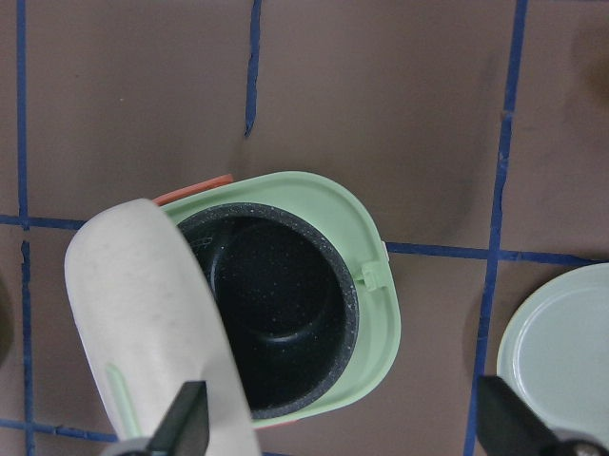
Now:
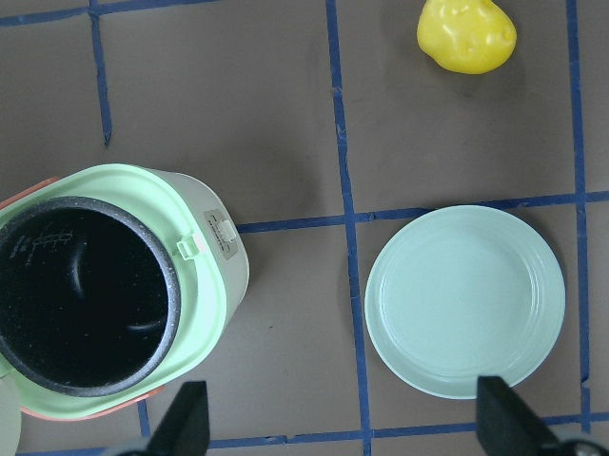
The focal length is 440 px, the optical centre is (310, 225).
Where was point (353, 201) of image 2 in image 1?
[501, 237]
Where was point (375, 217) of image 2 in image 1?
[522, 257]
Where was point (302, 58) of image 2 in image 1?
[475, 73]
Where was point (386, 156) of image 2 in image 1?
[548, 194]
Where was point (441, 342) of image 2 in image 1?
[569, 402]
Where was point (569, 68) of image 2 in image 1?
out of view
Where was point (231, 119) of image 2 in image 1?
[385, 127]
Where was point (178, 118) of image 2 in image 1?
[328, 118]
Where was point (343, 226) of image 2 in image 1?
[484, 261]
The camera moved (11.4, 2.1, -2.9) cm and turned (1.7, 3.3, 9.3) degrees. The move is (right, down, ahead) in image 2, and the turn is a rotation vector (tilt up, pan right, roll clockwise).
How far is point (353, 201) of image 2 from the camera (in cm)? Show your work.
Same point in image 1: (501, 237)
Lens distortion: small
Corrected for the turn = (501, 237) rotated by (-1.7, -3.3, -9.3) degrees = (472, 221)
Shift in x = 472 - 353 = 119 px
Pixels from centre = 472 - 310 = 162 px
Depth = (focal length * move right - pixels from centre * move ahead) / shift = (440 * 11.4 - 162 * (-2.9)) / 119 = (5016 - (-469.8)) / 119 = 5485.8 / 119 = 46.1 cm
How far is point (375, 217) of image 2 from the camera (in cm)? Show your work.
Same point in image 1: (522, 257)
Lens distortion: small
Corrected for the turn = (522, 257) rotated by (-1.7, -3.3, -9.3) degrees = (495, 237)
Shift in x = 495 - 375 = 120 px
Pixels from centre = 495 - 310 = 185 px
Depth = (focal length * move right - pixels from centre * move ahead) / shift = (440 * 11.4 - 185 * (-2.9)) / 120 = (5016 - (-536.5)) / 120 = 5552.5 / 120 = 46.3 cm
